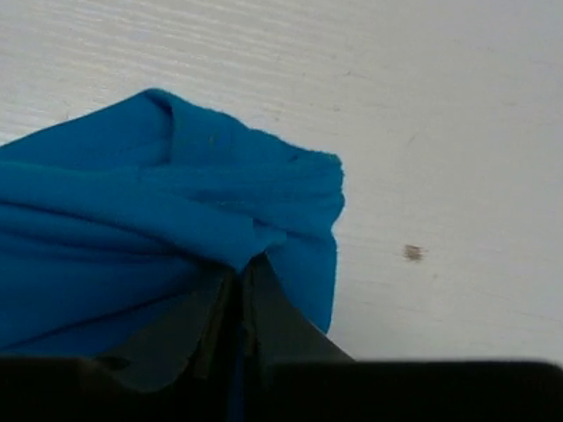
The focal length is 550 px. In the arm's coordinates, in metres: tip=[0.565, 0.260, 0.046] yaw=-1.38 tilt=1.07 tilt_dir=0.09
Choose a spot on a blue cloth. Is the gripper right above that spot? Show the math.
Blue cloth: at (48, 243)
Going straight down, the gripper lands at: (231, 269)
Gap right in the image ≈ -0.052 m
Gap up in the image ≈ 0.005 m
Image right, in the arm's axes = (cos(yaw), sin(yaw)) = (cos(-1.38), sin(-1.38)) = (0.190, -0.982)
Image up, in the arm's axes = (-sin(yaw), cos(yaw)) = (0.982, 0.190)
Move = gap right × image right + gap up × image up = -0.052 × (0.190, -0.982) + 0.005 × (0.982, 0.190) = (-0.005, 0.052) m
New position = tip + move = (0.565, 0.260) + (-0.005, 0.052) = (0.560, 0.312) m
Length of the move = √((-0.005)² + 0.052²) = 0.052 m
Lined up (within 0.02 m)? 0.052 ≥ 0.02, so no
